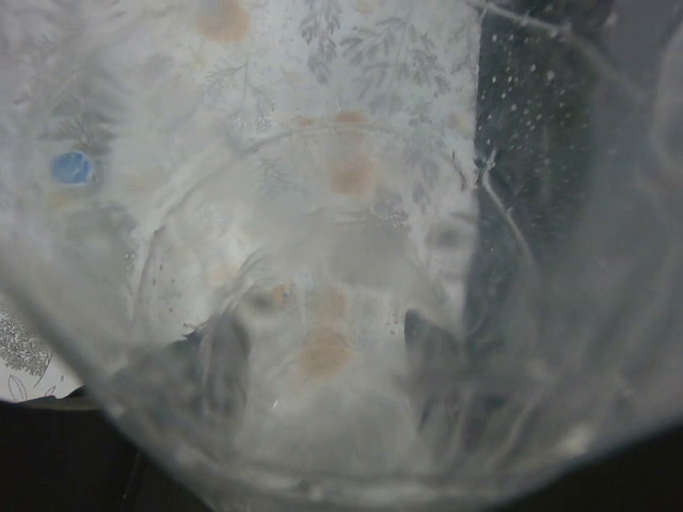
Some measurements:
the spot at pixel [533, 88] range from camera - 38.2 centimeters
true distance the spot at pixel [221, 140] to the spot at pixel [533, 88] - 28.5 centimeters
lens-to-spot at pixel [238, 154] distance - 33.7 centimeters
